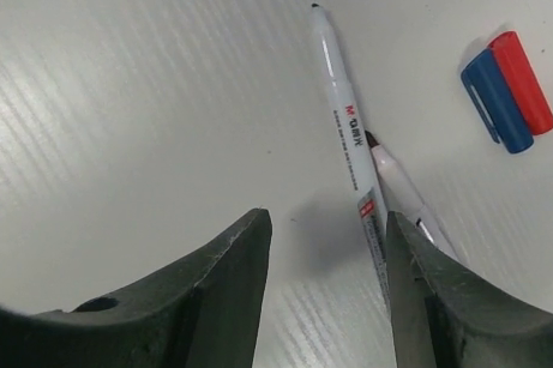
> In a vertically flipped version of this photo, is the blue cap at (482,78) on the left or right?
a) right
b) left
a) right
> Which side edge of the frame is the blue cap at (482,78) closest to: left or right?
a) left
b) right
b) right
